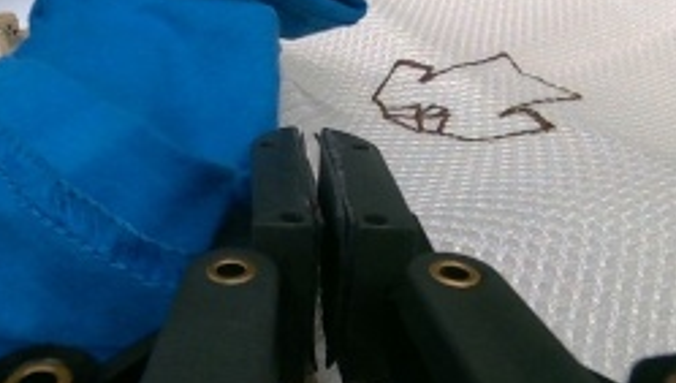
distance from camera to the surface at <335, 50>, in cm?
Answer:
24 cm
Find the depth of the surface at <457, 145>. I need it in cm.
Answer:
21 cm
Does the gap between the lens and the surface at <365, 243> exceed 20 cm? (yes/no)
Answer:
no
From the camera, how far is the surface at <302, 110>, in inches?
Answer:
9 in
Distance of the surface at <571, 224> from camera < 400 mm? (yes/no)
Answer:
yes
